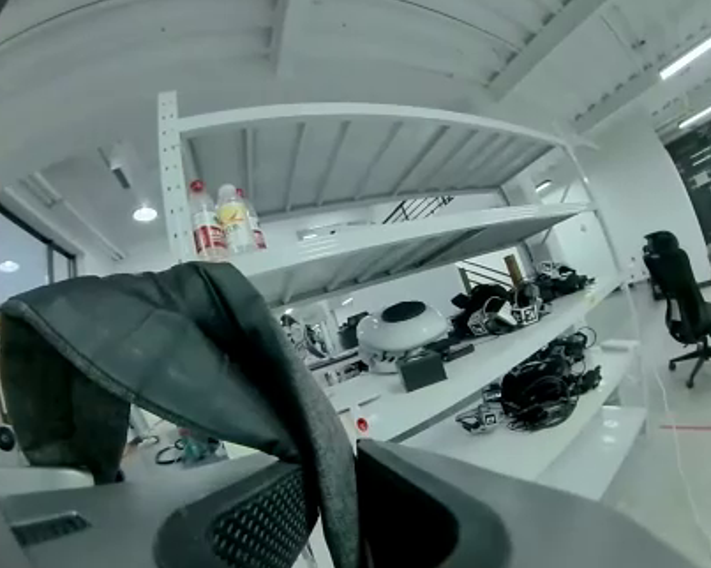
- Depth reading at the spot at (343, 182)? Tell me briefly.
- Close to 118.6 cm.
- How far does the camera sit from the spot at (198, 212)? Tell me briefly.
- Estimated at 52.9 cm.
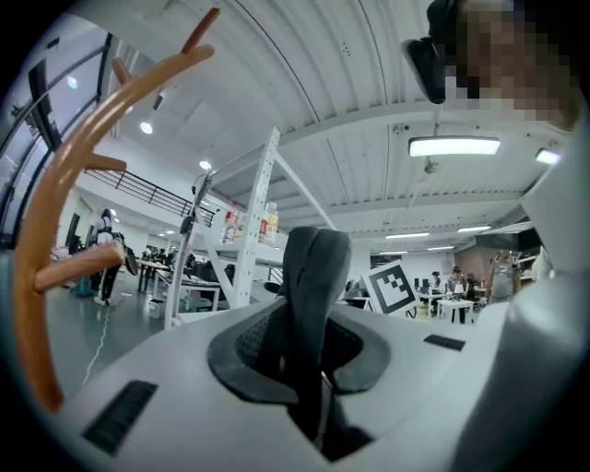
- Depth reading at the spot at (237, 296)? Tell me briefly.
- Close to 34.9 cm.
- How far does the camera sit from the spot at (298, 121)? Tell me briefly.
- Estimated at 132.7 cm.
